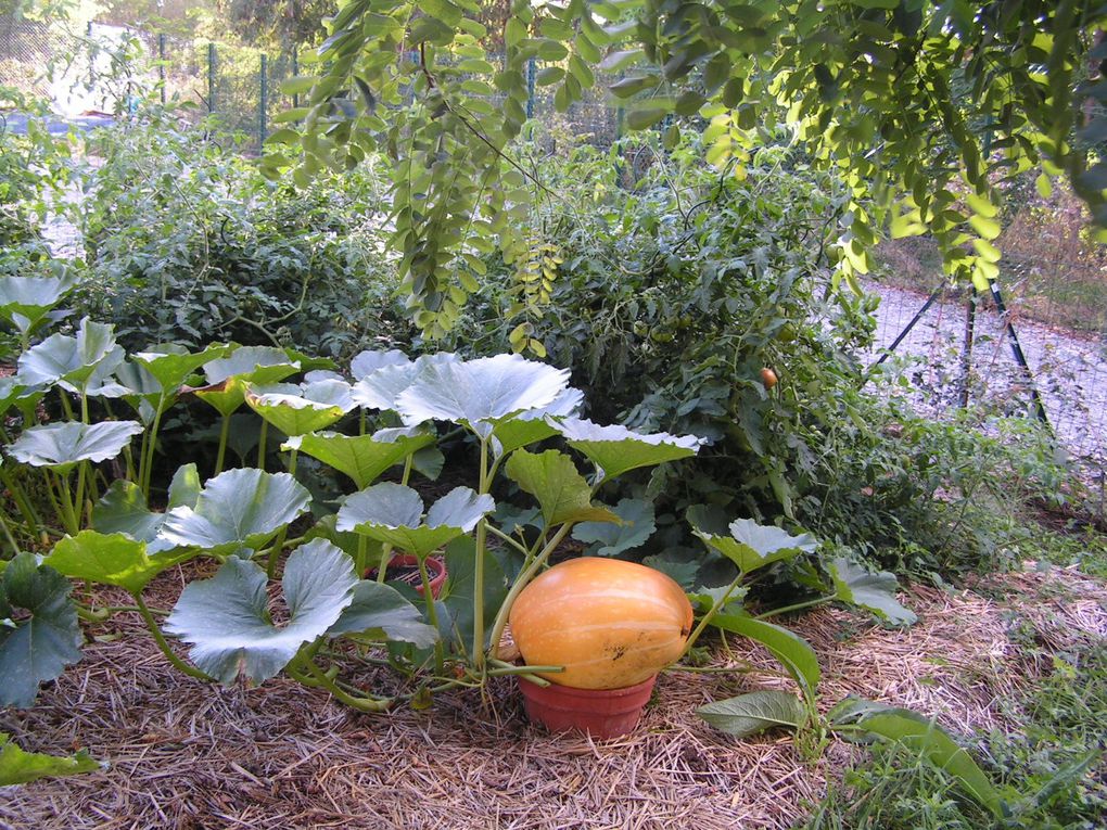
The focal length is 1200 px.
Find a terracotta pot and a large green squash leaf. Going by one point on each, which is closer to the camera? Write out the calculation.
Terracotta pot: at (587, 707), depth ~ 248.7 cm
Large green squash leaf: at (246, 614), depth ~ 224.8 cm
Compare the depths: 224.8 < 248.7
Closer to the camera: large green squash leaf
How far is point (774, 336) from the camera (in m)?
3.140
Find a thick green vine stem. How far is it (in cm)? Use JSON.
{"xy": [480, 571], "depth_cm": 257.4}
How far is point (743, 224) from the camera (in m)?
3.251
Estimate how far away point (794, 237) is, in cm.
323.7
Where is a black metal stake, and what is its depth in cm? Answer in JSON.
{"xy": [1018, 353], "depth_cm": 496.6}
